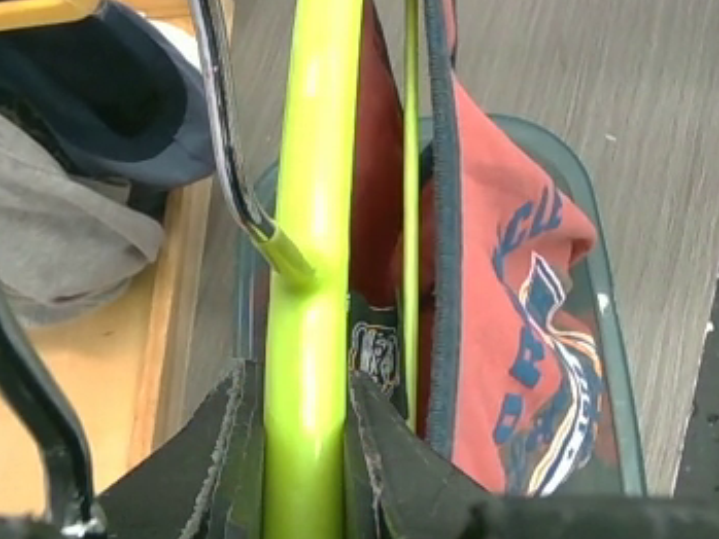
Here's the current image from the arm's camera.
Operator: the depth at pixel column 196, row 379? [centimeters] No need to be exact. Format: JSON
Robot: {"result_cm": 63}
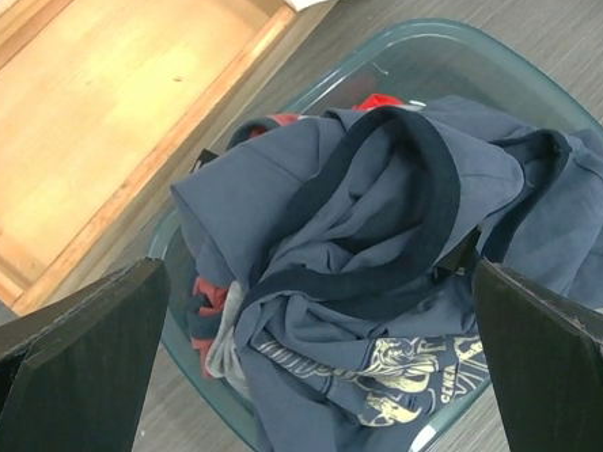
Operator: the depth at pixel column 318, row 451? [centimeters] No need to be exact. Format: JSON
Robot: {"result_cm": 30}
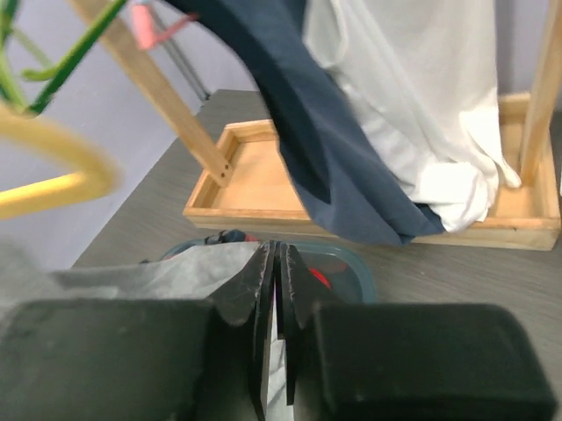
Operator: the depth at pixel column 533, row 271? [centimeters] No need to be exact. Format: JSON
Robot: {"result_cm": 42}
